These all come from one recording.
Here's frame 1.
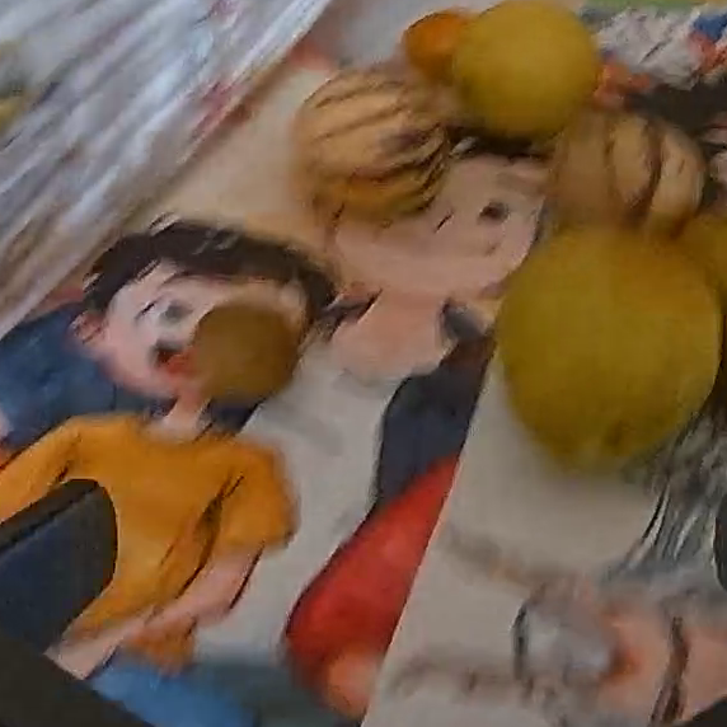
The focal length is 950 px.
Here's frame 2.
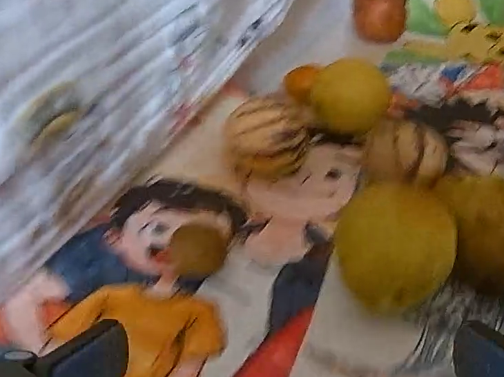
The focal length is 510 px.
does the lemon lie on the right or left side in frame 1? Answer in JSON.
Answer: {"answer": "right"}
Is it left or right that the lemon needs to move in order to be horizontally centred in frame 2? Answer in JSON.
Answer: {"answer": "left"}
